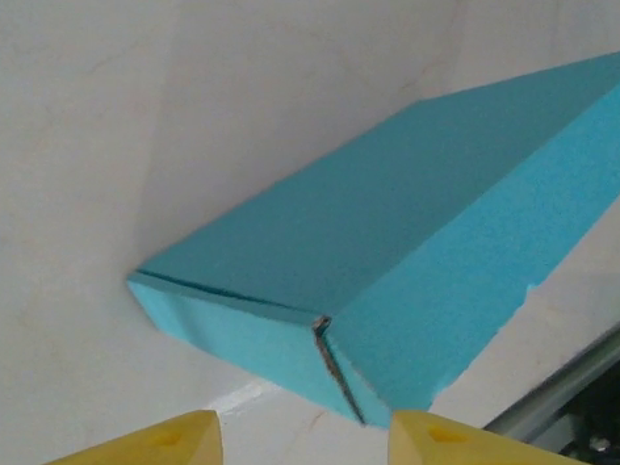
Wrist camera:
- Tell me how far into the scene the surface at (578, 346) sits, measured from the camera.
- 0.394 metres
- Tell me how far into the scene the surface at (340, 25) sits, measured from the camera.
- 0.277 metres
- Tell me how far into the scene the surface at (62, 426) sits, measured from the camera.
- 0.193 metres
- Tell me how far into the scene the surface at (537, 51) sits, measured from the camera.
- 0.378 metres
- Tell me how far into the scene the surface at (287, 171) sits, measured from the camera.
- 0.255 metres
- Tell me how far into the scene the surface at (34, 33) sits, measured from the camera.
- 0.195 metres
